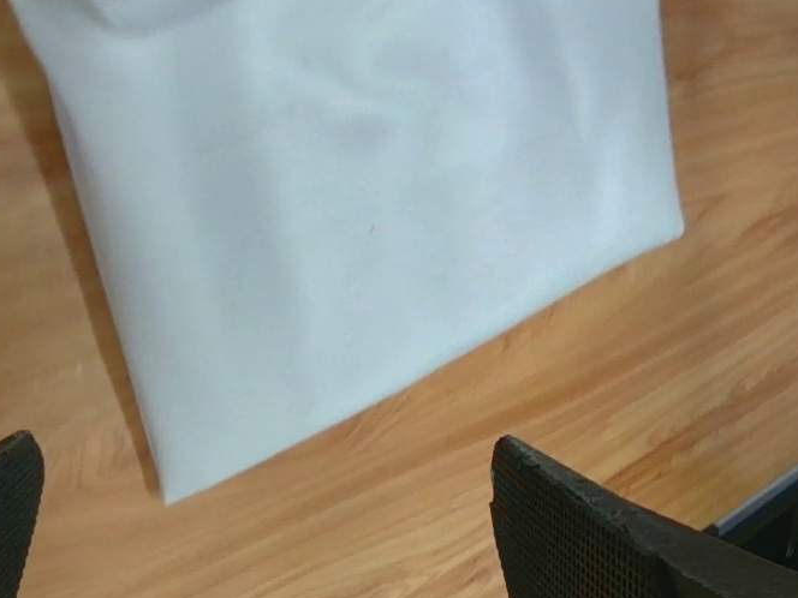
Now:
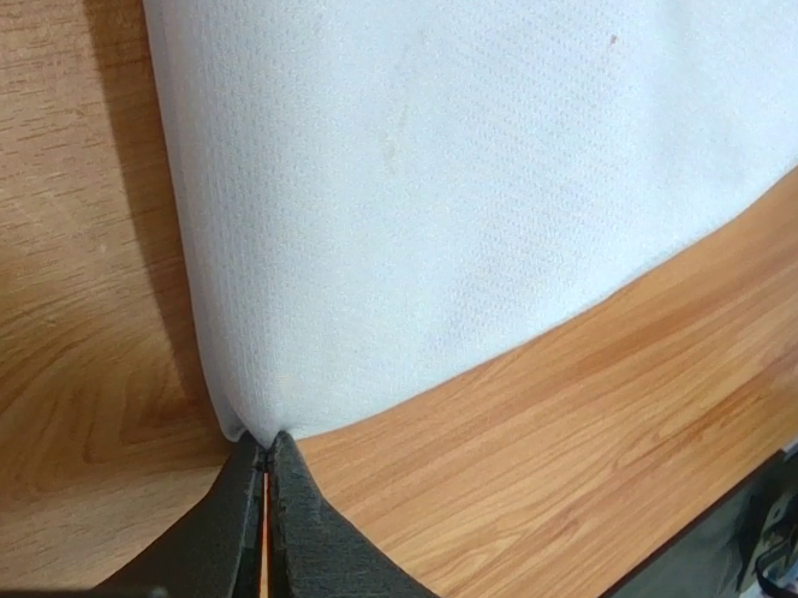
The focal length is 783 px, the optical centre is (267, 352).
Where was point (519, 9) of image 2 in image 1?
[313, 219]
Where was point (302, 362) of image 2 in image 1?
[205, 428]
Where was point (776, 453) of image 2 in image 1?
[709, 527]
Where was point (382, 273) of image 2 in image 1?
[251, 373]
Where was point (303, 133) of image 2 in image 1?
[184, 298]
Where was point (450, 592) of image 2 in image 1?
out of view
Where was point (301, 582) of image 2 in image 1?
on the gripper
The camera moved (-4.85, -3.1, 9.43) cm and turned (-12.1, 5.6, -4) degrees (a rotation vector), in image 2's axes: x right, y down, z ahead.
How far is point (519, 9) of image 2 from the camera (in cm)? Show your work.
In image 1: (313, 219)
Lens distortion: small
Without the rotation = (313, 219) rotated by (12.1, -5.6, 4) degrees = (252, 41)
Shift in x = 252 − 519 = -267 px
Pixels from centre = 252 − 267 = -15 px
Depth = (focal length × move right − pixels from centre × move ahead) ÷ shift = (783 × (-4.85) − (-15) × 9.43) ÷ (-267) = (-3797.55 − (-141.45)) ÷ (-267) = -3656.1 ÷ (-267) = 13.7 cm
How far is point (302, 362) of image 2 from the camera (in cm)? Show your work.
In image 1: (205, 428)
Lens distortion: small
Without the rotation = (205, 428) rotated by (12.1, -5.6, 4) degrees = (127, 255)
Shift in x = 127 − 302 = -175 px
Pixels from centre = 127 − 267 = -140 px
Depth = (focal length × move right − pixels from centre × move ahead) ÷ shift = (783 × (-4.85) − (-140) × 9.43) ÷ (-175) = (-3797.55 − (-1320.2)) ÷ (-175) = -2477.35 ÷ (-175) = 14.2 cm
